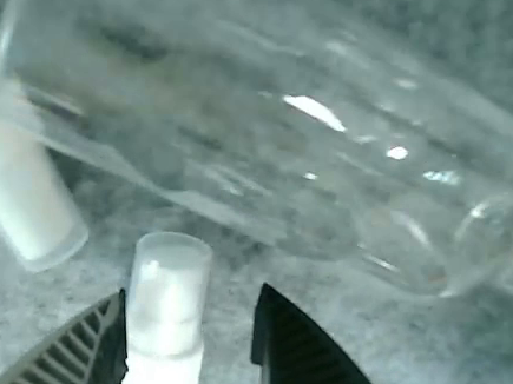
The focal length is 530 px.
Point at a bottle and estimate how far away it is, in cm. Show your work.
Location: (215, 84)
Opposite edges: (242, 231), (342, 9)
Apparent size = sqrt((342 - 242)^2 + (231 - 9)^2) = 243 px
True size: about 5.4 cm
Distance from the camera = focal length * true size / apparent size = 530 * 5.4 / 243 = 11.8 cm
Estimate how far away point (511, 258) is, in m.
0.137
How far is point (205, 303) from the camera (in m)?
0.143
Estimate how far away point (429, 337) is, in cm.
15.0
